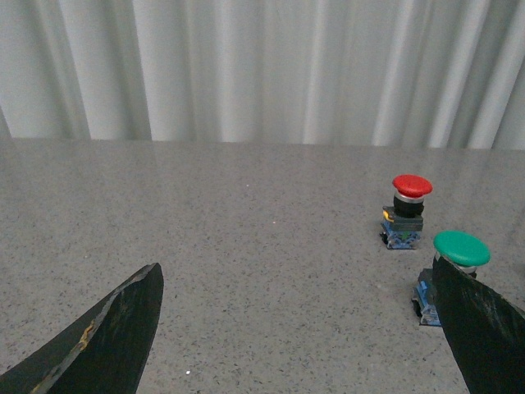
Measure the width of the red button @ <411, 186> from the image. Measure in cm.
3.8 cm
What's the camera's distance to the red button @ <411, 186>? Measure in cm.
32.6 cm
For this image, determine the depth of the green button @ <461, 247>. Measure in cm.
24.7 cm
